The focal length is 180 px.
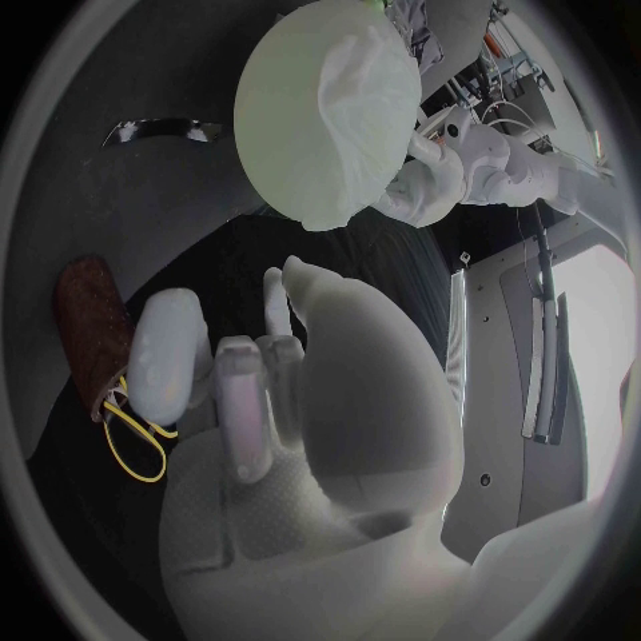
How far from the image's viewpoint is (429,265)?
5.584 feet

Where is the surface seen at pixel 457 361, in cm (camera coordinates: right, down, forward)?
(142.1, 33.2, 145.5)

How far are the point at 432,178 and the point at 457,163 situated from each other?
47mm

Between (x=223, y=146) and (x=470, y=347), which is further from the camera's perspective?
(x=470, y=347)

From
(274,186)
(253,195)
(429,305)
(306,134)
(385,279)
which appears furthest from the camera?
(429,305)

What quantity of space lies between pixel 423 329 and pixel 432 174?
1.405m

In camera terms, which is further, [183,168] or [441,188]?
[441,188]

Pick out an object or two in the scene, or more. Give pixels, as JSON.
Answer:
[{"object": "mask", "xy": [363, 98]}, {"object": "holder", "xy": [90, 327]}]

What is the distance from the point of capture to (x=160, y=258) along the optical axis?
213 millimetres

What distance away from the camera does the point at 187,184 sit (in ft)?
0.534

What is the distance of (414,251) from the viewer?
152.9 cm

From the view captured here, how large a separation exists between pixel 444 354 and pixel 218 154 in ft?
6.724

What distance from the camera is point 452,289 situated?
210.2cm

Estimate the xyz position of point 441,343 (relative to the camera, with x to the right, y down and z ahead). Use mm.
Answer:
(1273, 195, 1554)

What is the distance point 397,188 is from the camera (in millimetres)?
247

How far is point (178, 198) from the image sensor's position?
0.544ft

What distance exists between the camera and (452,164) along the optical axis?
6.67 inches

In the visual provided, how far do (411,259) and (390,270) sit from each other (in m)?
0.436
